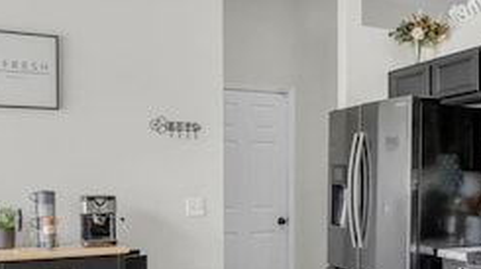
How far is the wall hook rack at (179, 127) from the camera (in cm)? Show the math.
Edges: (149, 123), (202, 131)
Real span: about 36.9 cm
Span in pixels = sqrt((202 - 149)^2 + (131 - 123)^2) = 54 px
Focal length: about 590 px
Depth = focal length * real span / span in pixels = 590 * 36.9 / 54 = 403.2 cm
